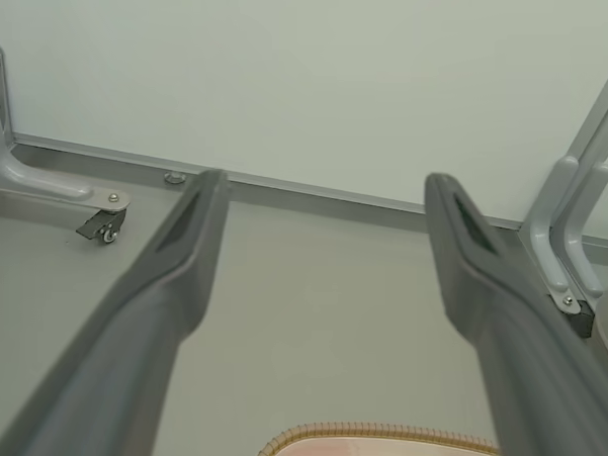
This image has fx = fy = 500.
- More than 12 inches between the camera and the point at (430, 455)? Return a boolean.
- True
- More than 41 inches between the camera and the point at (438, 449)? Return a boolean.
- False
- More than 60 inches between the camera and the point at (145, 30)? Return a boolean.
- False
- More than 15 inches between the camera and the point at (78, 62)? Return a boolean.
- True
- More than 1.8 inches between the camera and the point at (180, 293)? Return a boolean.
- True
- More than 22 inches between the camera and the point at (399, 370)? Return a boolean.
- True
